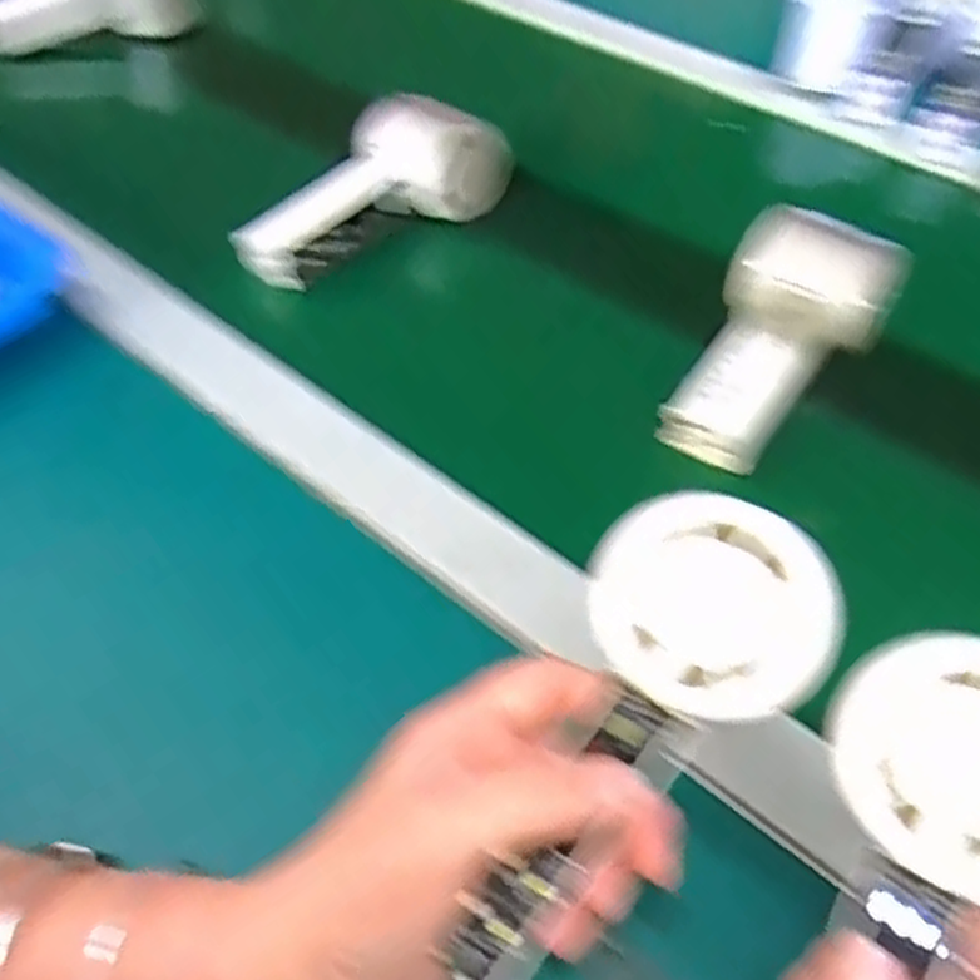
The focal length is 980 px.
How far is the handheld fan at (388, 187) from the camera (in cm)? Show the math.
Edge pixels: (229, 240), (499, 129)
True size ≈ 16.5 cm
Size in the image = √((499 − 229)² + (240 − 129)²) = 292 px
Distance = focal length × true size / size in the image = 980 × 16.5 / 292 = 55.4 cm
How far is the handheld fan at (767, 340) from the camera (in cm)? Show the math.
Edge pixels: (839, 220), (715, 467)
True size ≈ 13.5 cm
Size in the image = √((839 − 715)² + (467 − 220)²) = 276 px
Distance = focal length × true size / size in the image = 980 × 13.5 / 276 = 47.9 cm
